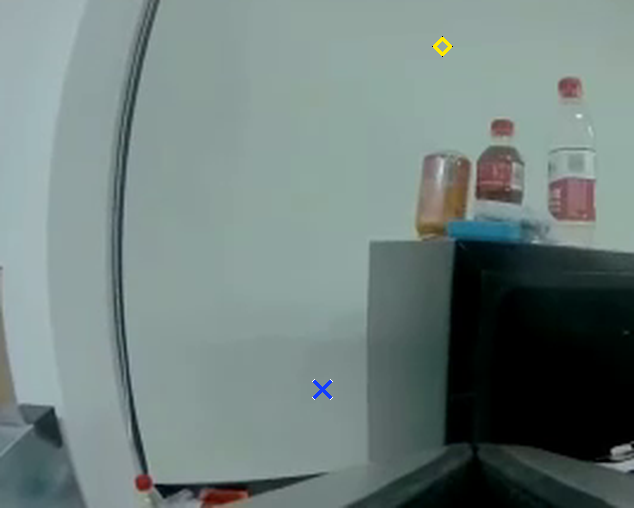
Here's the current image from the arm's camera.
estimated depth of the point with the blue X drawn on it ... 0.80 m
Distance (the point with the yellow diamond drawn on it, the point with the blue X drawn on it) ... 0.85 m
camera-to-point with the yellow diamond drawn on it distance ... 0.78 m
